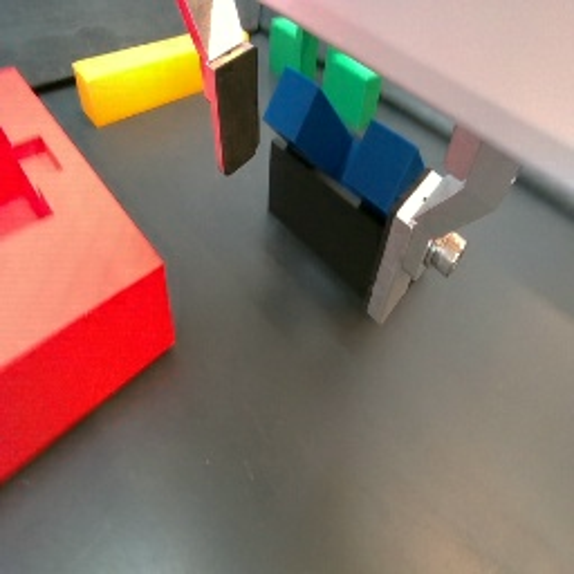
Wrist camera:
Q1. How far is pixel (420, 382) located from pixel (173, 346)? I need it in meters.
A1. 0.154 meters.

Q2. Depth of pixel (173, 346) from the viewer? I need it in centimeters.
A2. 21.7 centimeters.

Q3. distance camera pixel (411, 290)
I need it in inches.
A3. 10.3 inches.

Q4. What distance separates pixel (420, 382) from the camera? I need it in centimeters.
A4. 21.7 centimeters.

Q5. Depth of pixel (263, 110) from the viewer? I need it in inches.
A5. 15.9 inches.

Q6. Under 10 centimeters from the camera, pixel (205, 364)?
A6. Nope.

